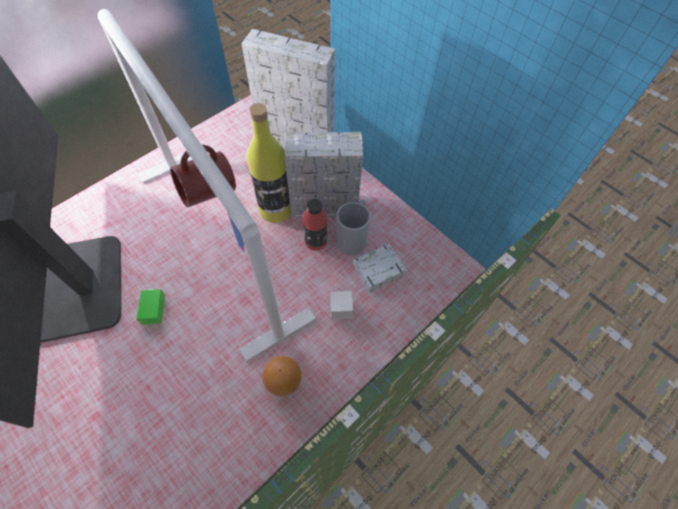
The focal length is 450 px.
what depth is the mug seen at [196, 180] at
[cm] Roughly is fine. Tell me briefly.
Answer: Roughly 67 cm from the viewpoint.
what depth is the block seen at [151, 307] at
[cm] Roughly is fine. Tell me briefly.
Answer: Roughly 89 cm from the viewpoint.
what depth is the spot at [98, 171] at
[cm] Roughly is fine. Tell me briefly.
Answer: Roughly 131 cm from the viewpoint.
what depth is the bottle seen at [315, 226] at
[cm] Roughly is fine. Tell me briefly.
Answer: Roughly 91 cm from the viewpoint.
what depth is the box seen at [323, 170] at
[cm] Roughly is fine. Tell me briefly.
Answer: Roughly 89 cm from the viewpoint.
